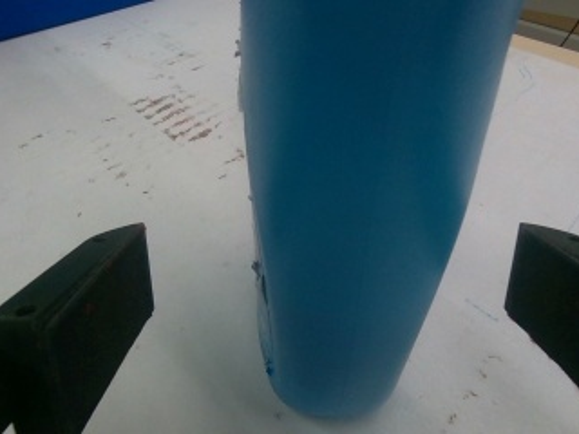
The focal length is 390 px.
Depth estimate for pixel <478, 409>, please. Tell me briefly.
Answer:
The distance between the lens and pixel <478, 409> is 0.126 m.
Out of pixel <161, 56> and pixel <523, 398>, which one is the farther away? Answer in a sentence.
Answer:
In terms of distance to the camera, between pixel <161, 56> and pixel <523, 398> the larger belongs to pixel <161, 56>.
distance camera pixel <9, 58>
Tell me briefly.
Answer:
In camera coordinates, pixel <9, 58> has a depth of 0.306 m.
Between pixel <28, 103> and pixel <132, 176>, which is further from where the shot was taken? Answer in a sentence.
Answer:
Of pixel <132, 176> and pixel <28, 103>, the one farther from the camera is pixel <28, 103>.
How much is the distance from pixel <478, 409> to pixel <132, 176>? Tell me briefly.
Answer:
Straight-line distance, pixel <478, 409> to pixel <132, 176>: 0.180 m.
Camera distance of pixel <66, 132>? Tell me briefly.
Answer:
The depth of pixel <66, 132> is 0.229 m.
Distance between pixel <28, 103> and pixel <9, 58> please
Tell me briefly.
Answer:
The Euclidean distance from pixel <28, 103> to pixel <9, 58> measures 0.086 m.
